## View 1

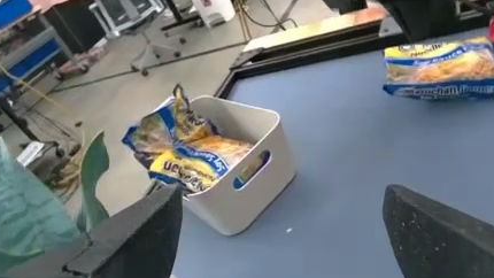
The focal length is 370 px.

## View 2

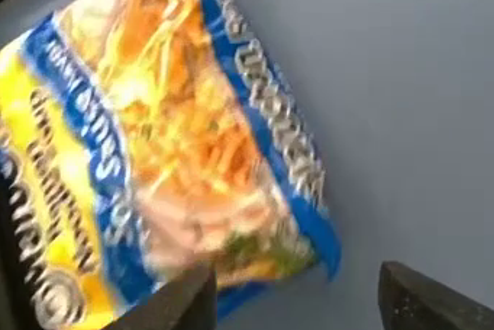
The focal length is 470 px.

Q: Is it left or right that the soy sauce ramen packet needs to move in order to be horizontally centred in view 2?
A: right
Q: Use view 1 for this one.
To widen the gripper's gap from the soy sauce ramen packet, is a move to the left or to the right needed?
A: left
